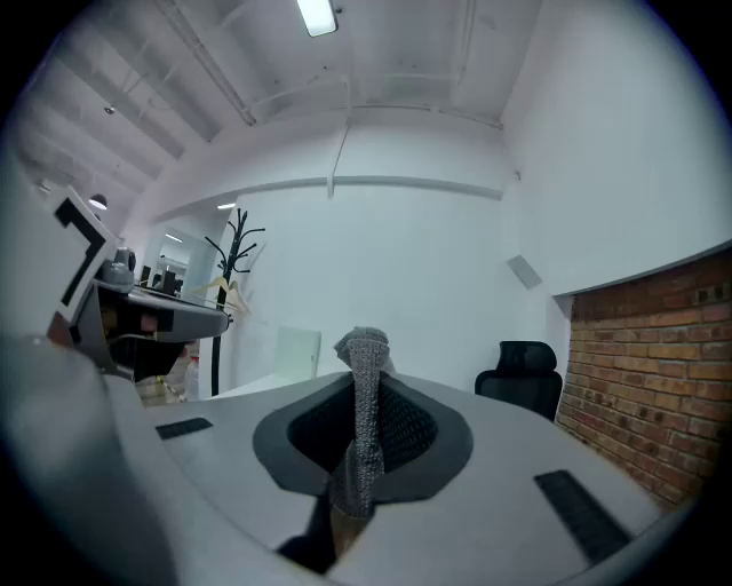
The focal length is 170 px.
(1) For this image, determine the depth of point column 380, row 184. Give it in mm.
Solution: That's 1163 millimetres.
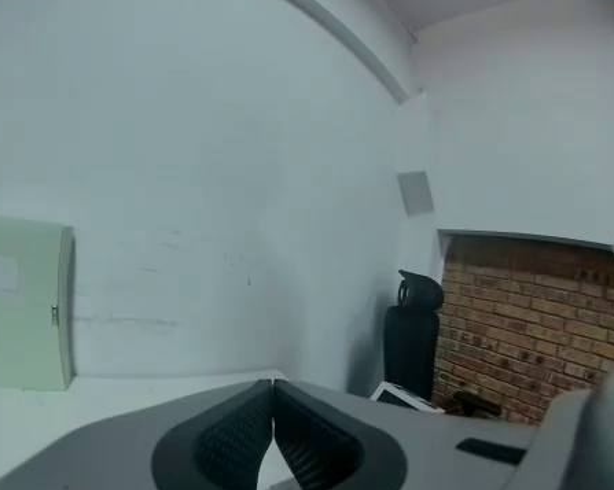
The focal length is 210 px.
(2) For this image, determine the depth of point column 359, row 315. Give it in mm.
Solution: That's 834 millimetres.
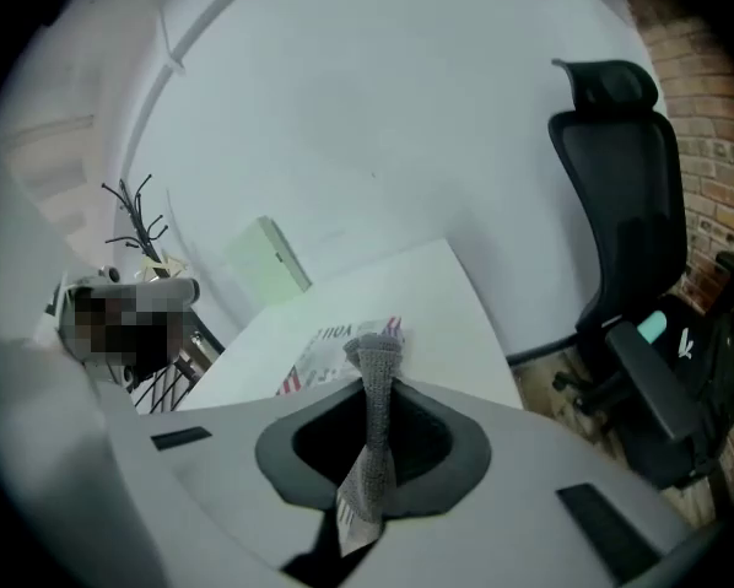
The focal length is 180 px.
(3) For this image, determine the depth of the grey knitted cloth seen at column 368, row 453. Give it in mm.
Solution: That's 86 millimetres.
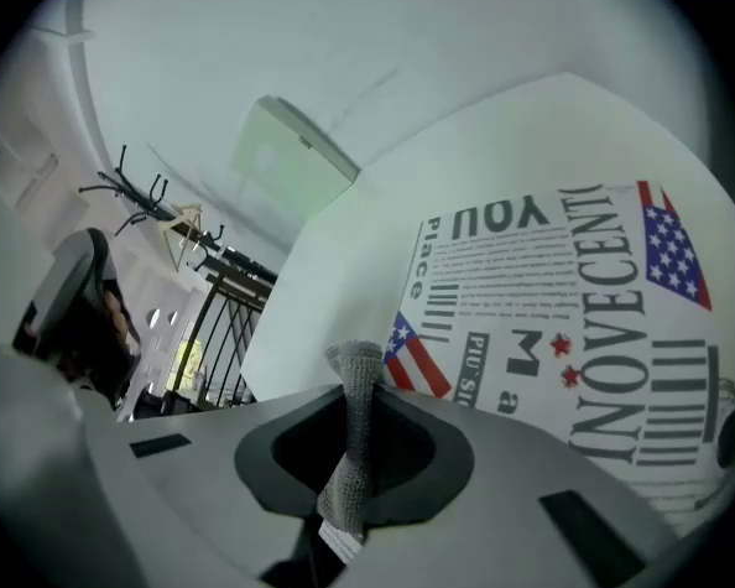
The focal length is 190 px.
(4) For this image, determine the depth of the grey cloth seen at column 356, row 441. Give it in mm.
Solution: That's 86 millimetres.
